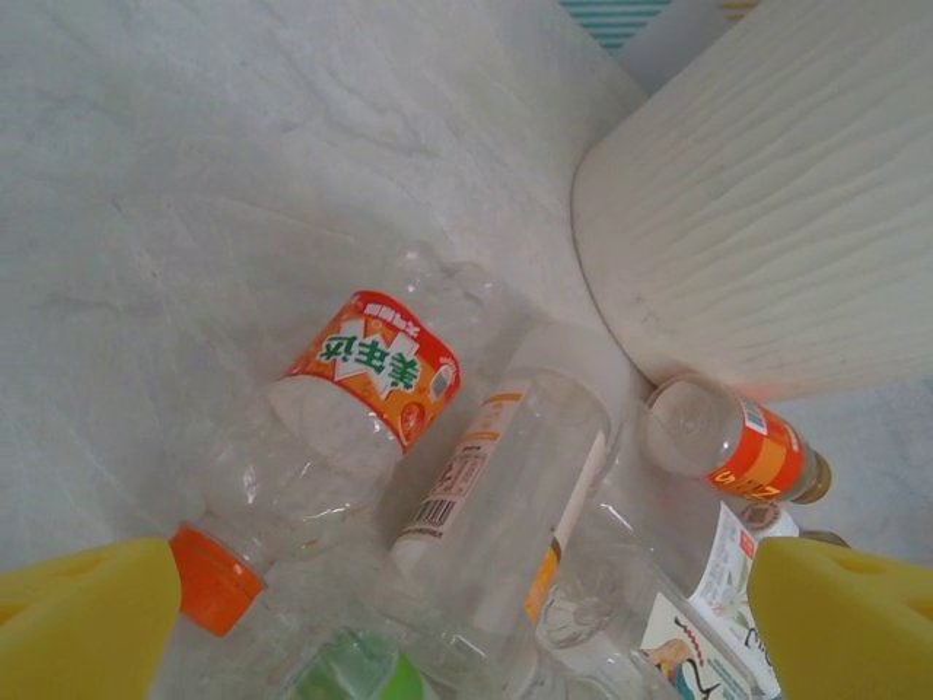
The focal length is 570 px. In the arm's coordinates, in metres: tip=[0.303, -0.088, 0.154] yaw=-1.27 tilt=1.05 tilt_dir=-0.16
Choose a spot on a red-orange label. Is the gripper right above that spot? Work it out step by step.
Red-orange label: at (373, 350)
Where the gripper would land: (255, 589)
Error right in the picture ≈ 0.021 m
Error up in the picture ≈ 0.072 m
Picture right, in the arm's axes = (cos(yaw), sin(yaw)) = (cos(-1.27), sin(-1.27)) = (0.296, -0.955)
Picture up, in the arm's axes = (-sin(yaw), cos(yaw)) = (0.955, 0.296)
Move = error right × picture right + error up × picture up = 0.021 × (0.296, -0.955) + 0.072 × (0.955, 0.296) = (0.075, 0.001) m
Target = tip + move = (0.303, -0.088) + (0.075, 0.001) = (0.378, -0.087) m
Length of the move = √(0.075² + 0.001²) = 0.075 m
Lined up (within 0.02 m)? 0.075 ≥ 0.02, so no
